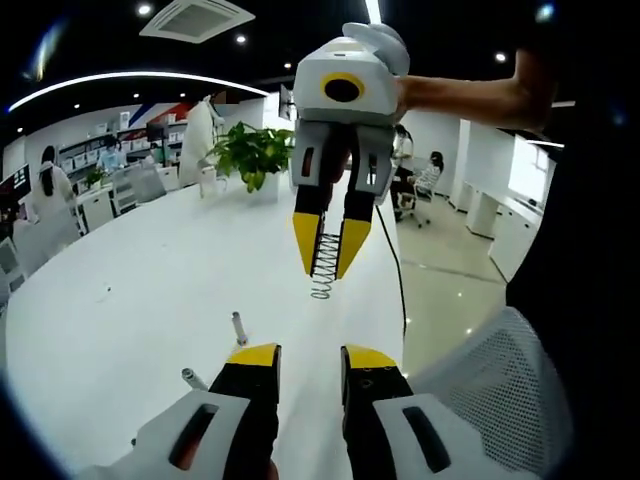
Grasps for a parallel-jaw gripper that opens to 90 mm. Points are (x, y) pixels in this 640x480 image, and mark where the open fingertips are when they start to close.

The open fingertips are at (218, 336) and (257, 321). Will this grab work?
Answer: Yes

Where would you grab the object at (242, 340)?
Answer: [[226, 328], [252, 331]]

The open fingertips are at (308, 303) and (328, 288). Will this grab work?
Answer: Yes

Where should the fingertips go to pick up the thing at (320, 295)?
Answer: [[301, 292], [340, 300]]

